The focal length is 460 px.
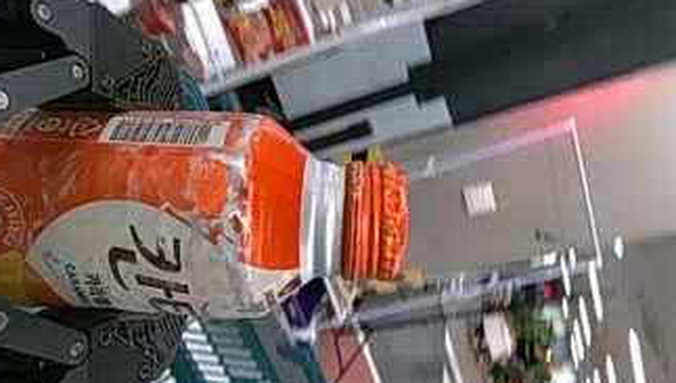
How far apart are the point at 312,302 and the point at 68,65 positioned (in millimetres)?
1901

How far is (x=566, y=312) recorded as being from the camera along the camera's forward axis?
180.38 inches

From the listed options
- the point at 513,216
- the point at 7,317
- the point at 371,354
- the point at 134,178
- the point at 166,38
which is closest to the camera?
the point at 7,317

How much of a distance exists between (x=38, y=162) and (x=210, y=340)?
33.6 cm

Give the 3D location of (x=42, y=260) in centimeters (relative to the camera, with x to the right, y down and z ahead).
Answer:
(-8.9, 2.1, 13.7)

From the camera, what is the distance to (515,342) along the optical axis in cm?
491.5

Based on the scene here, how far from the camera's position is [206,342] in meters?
0.437

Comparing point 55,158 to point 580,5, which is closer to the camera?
point 55,158

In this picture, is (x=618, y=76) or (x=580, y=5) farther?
(x=618, y=76)

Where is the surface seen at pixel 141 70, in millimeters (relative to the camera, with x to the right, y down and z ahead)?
(-64, -40, 152)

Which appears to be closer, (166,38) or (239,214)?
(239,214)

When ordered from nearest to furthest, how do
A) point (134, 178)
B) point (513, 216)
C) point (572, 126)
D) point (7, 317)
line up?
1. point (7, 317)
2. point (134, 178)
3. point (572, 126)
4. point (513, 216)

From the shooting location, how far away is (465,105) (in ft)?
4.253

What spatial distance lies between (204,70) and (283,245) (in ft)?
4.522

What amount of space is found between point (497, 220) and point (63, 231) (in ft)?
6.823

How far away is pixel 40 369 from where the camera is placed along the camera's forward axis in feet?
0.385

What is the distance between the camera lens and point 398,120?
2.007m

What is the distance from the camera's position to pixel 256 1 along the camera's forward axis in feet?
4.374

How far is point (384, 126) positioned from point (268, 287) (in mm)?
1940

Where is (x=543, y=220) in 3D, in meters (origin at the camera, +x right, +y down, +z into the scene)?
(0.917, 0.131, 1.989)

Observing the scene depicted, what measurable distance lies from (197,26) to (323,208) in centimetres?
139.6

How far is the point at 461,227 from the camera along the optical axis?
2100 millimetres

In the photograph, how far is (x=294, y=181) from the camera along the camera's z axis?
0.458ft
